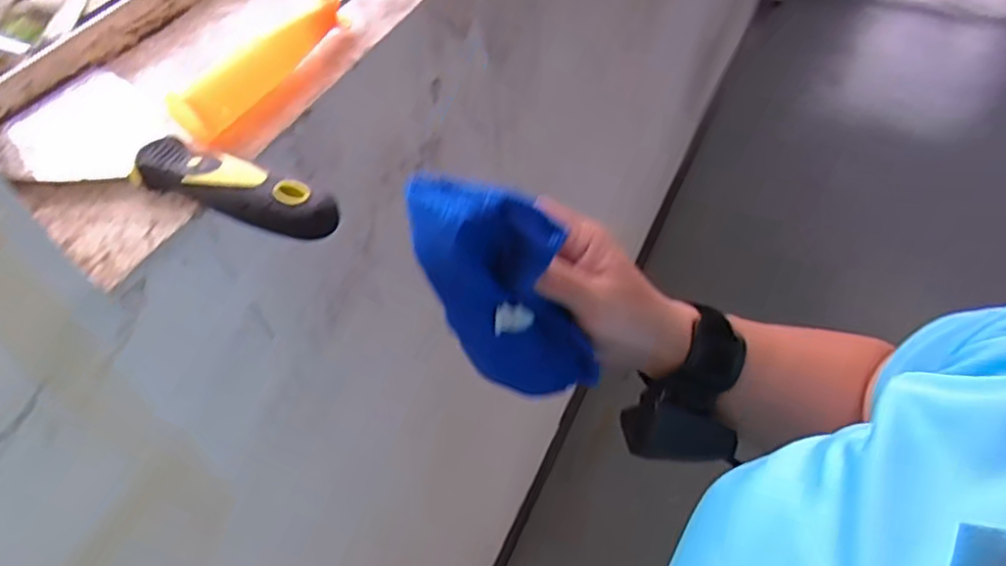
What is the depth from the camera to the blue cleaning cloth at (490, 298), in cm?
34.6
